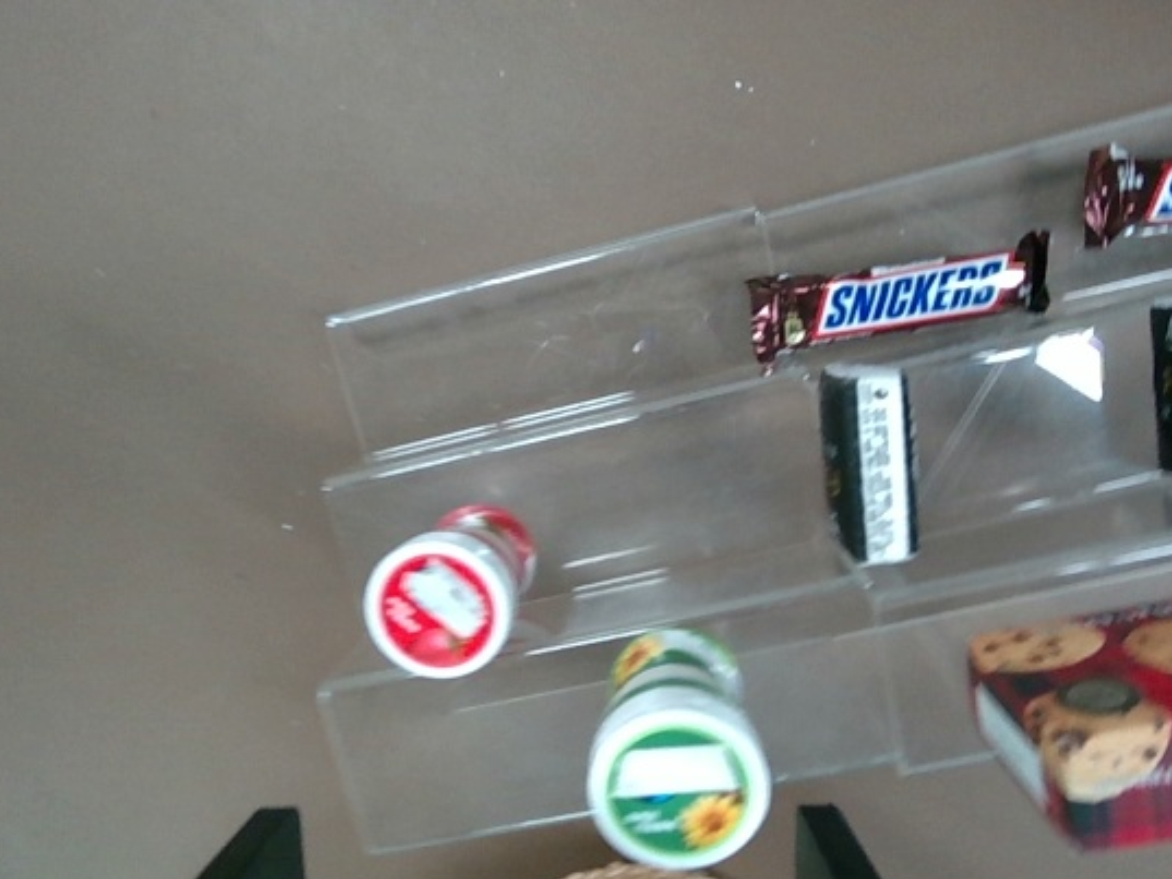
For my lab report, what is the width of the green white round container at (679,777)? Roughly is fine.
5 cm
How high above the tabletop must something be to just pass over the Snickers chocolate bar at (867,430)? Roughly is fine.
14 cm
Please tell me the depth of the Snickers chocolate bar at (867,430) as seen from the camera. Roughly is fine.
32 cm
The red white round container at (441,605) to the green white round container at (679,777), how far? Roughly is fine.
11 cm
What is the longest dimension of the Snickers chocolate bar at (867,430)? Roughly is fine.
8 cm
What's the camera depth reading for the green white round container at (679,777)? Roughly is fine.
26 cm
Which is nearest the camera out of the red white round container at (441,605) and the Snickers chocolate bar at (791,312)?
the red white round container
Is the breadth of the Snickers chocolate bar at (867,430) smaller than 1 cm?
no
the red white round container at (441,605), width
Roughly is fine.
5 cm
